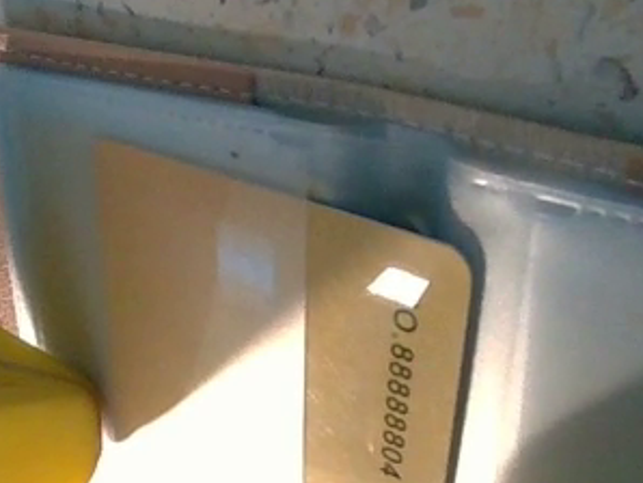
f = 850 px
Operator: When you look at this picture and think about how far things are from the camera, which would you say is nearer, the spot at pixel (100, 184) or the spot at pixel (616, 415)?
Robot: spot at pixel (616, 415)
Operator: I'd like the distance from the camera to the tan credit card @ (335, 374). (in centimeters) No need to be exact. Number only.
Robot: 10
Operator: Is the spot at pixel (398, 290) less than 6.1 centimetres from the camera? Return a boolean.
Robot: false
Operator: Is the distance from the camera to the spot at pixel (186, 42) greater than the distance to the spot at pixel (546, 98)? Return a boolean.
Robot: true
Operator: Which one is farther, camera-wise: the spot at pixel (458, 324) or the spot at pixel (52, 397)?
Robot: spot at pixel (52, 397)
